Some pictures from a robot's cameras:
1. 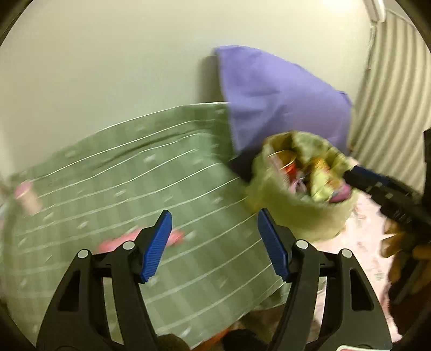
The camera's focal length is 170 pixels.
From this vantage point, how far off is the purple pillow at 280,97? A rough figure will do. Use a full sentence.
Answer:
The camera is separated from the purple pillow at 280,97 by 36 centimeters.
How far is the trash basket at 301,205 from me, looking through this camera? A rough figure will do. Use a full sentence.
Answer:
In this image, the depth of the trash basket at 301,205 is roughly 23 centimeters.
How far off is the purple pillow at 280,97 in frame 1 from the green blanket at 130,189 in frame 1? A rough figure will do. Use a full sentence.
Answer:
As the crow flies, the green blanket at 130,189 in frame 1 to the purple pillow at 280,97 in frame 1 is 41 centimeters.
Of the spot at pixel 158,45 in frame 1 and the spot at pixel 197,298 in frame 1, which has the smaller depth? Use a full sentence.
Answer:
Comparing the spot at pixel 158,45 in frame 1 with the spot at pixel 197,298 in frame 1, the nearer to the camera is the spot at pixel 197,298 in frame 1.
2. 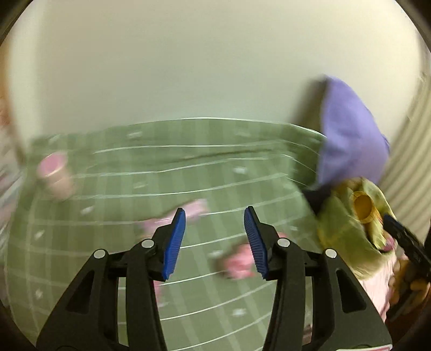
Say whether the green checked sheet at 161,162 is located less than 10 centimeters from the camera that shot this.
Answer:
no
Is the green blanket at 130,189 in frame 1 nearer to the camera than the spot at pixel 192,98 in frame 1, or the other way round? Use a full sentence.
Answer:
Between the spot at pixel 192,98 in frame 1 and the green blanket at 130,189 in frame 1, the one closer to the camera is the green blanket at 130,189 in frame 1.
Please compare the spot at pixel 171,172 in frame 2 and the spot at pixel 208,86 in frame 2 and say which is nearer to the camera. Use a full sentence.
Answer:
The spot at pixel 171,172 in frame 2 and the spot at pixel 208,86 in frame 2 differ in depth, and the closer of them is the spot at pixel 208,86 in frame 2.
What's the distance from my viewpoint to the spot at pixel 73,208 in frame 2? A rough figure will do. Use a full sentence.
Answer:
Relative to the camera, the spot at pixel 73,208 in frame 2 sits at a depth of 19 centimeters.
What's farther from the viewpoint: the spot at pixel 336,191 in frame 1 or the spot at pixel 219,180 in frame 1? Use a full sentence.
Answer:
Comparing how far the spot at pixel 336,191 in frame 1 and the spot at pixel 219,180 in frame 1 are from the camera, the farther is the spot at pixel 219,180 in frame 1.
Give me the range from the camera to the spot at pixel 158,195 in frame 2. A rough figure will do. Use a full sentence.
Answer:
Along the camera's viewing axis, the spot at pixel 158,195 in frame 2 is 27 centimeters out.
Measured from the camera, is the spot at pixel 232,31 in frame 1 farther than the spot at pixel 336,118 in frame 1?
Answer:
no
